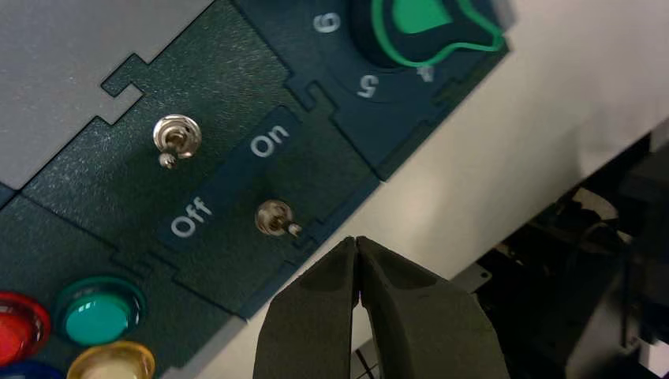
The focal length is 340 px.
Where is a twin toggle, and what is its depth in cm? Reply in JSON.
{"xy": [175, 138], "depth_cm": 13.2}
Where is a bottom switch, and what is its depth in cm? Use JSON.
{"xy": [274, 219], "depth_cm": 15.7}
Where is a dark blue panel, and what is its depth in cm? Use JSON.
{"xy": [102, 185], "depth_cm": 12.7}
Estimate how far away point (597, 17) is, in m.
0.317
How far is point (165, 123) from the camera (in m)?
0.129
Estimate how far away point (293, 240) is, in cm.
16.9
